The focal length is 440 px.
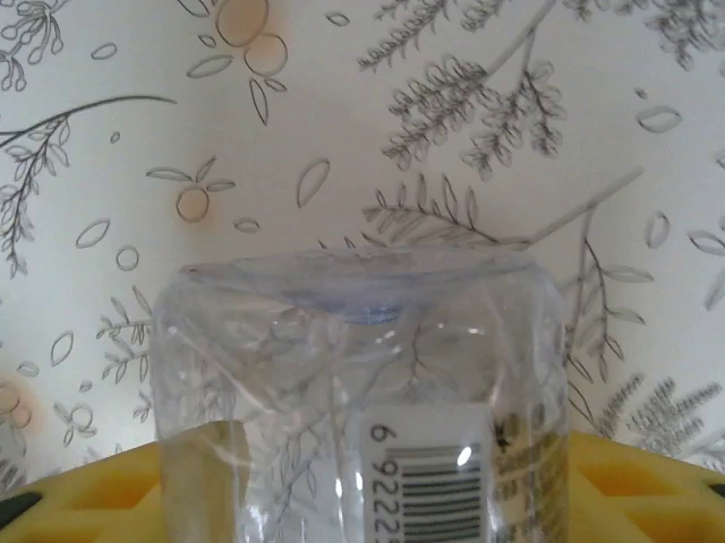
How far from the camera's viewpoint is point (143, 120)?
0.103 m

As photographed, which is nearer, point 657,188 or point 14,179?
point 657,188

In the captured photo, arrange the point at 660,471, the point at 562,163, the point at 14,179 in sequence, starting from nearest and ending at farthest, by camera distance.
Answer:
the point at 660,471 → the point at 562,163 → the point at 14,179

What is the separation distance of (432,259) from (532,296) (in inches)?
0.84

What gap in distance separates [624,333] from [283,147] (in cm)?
8.1

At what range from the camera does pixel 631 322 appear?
8.7cm

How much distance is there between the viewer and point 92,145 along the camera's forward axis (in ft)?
0.349

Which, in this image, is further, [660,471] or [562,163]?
[562,163]

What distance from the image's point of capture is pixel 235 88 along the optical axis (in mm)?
98

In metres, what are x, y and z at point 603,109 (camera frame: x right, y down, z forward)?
(0.046, -0.031, 0.084)

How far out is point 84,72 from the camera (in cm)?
10.5

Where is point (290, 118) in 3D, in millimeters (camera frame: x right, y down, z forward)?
(-16, -33, 96)

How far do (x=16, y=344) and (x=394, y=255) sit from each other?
0.105m

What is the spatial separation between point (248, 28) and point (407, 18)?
3.5 centimetres

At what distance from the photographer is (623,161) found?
0.276ft

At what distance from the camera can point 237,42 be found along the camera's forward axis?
0.317ft

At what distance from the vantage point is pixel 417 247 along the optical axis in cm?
9.3
